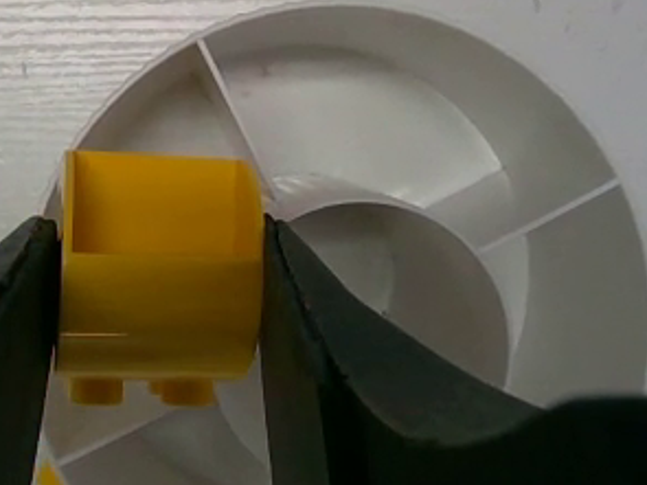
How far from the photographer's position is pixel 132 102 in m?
0.196

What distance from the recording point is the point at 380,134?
0.287 metres

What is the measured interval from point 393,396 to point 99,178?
8.4 cm

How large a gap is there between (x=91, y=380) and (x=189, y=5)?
16.7 cm

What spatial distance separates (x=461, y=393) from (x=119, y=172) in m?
0.085

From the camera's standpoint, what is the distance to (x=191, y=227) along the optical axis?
0.150m

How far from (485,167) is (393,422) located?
0.736 feet

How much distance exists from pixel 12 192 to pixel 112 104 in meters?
0.113

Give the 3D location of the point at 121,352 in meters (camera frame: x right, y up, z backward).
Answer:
(-0.033, -0.018, -0.141)

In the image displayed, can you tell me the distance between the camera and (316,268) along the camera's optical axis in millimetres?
123

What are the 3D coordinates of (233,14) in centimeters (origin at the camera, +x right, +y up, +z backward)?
(-3.0, 7.7, -28.3)

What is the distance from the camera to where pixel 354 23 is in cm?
20.2

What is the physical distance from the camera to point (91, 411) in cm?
20.0

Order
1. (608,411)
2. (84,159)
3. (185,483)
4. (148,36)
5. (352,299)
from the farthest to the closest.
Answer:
(148,36) → (185,483) → (84,159) → (352,299) → (608,411)

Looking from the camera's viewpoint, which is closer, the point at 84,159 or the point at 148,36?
the point at 84,159

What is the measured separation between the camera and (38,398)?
4.76 inches

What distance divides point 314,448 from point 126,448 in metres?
0.155

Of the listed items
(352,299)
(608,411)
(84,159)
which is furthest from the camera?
(84,159)

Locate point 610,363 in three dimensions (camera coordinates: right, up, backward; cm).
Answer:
(6.9, -2.9, -22.7)

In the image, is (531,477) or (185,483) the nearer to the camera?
(531,477)

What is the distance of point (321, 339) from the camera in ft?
0.317

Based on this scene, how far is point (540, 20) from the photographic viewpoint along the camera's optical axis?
0.984 feet
